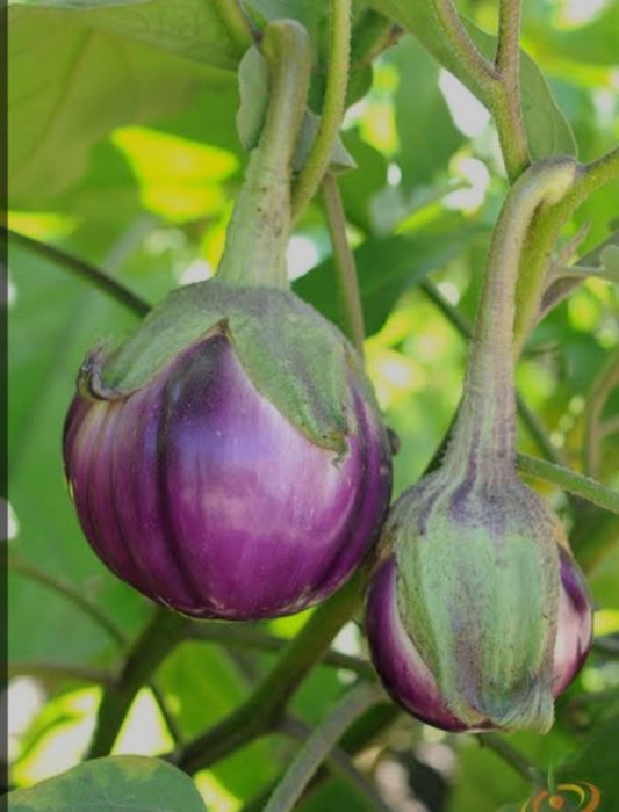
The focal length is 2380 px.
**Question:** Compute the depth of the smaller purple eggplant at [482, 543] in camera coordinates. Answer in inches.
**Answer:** 24.9

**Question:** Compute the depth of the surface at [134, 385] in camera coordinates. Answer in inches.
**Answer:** 25.6

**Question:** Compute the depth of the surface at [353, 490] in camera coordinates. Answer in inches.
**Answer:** 25.5

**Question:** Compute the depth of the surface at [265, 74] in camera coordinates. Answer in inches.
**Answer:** 27.9

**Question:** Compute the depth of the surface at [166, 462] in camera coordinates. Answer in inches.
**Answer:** 25.2

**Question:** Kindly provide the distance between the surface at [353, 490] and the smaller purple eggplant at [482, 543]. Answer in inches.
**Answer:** 1.6

